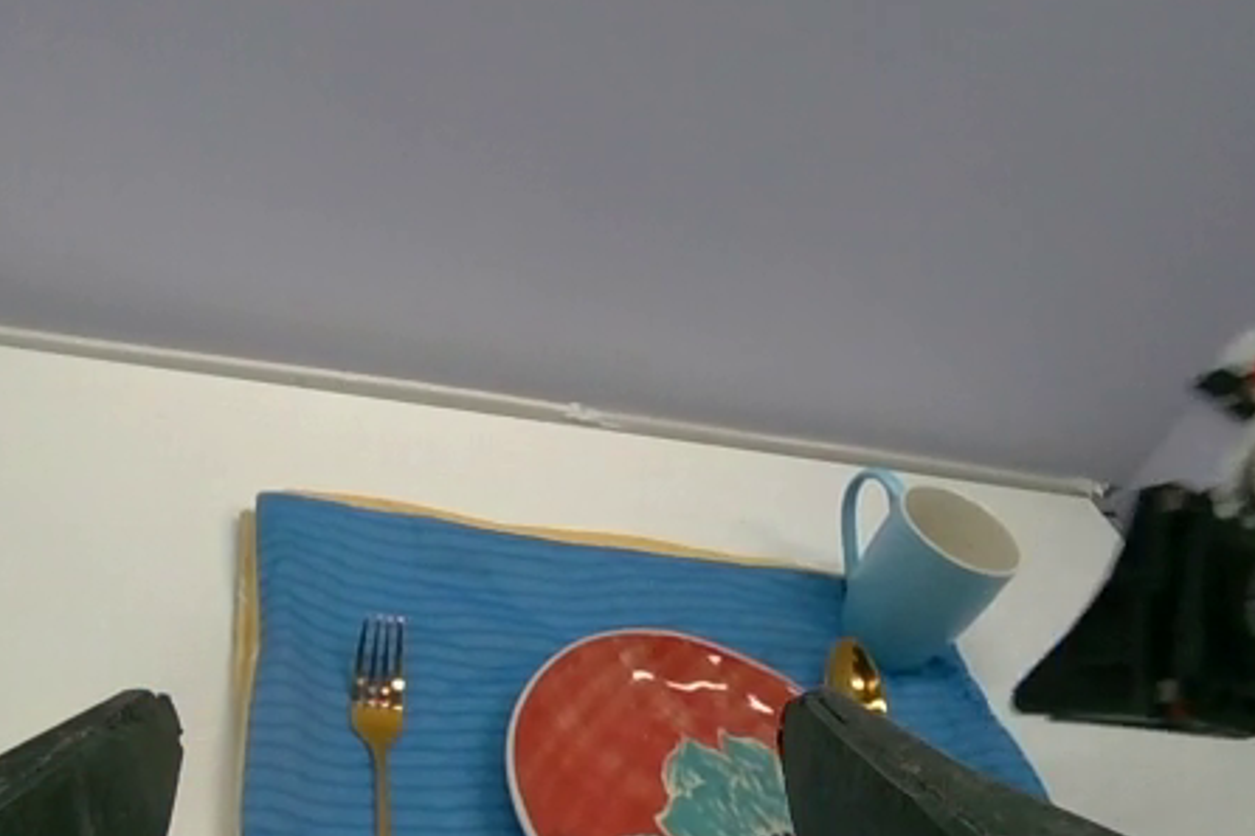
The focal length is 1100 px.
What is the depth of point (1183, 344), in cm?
90.5
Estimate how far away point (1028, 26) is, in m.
0.683
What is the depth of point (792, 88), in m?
0.685
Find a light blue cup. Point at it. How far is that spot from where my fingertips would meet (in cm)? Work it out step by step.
Where the fingertips would meet: at (479, 705), depth ≈ 14.9 cm
Light blue cup: at (932, 570), depth ≈ 65.1 cm
Forward = object depth - fingertip depth = 65.1 - 14.9 = 50.2 cm
Right of the fingertips ≈ 24.9 cm
Down from the fingertips ≈ -2.5 cm
Straight-line distance = √(forward² + right² + down²) = √(50.2² + 24.9² + (-2.5)²) = 56.1 cm
